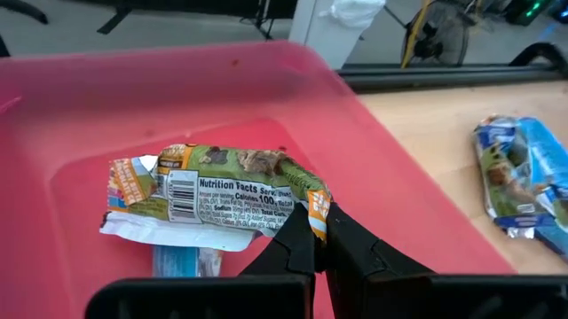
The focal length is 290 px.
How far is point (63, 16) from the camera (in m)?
1.520
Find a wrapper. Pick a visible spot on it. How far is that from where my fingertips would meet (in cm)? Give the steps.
Where the fingertips would meet: pixel (313, 213), depth ≈ 11.0 cm
Wrapper: pixel (198, 196), depth ≈ 12.1 cm
Forward = object depth - fingertip depth = 12.1 - 11.0 = 1.1 cm
Right of the fingertips ≈ -4.7 cm
Down from the fingertips ≈ -0.5 cm
Straight-line distance = sqrt(forward^2 + right^2 + down^2) = sqrt(1.1^2 + (-4.7)^2 + (-0.5)^2) = 4.9 cm
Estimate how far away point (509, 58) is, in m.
2.605
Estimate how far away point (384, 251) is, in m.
0.069
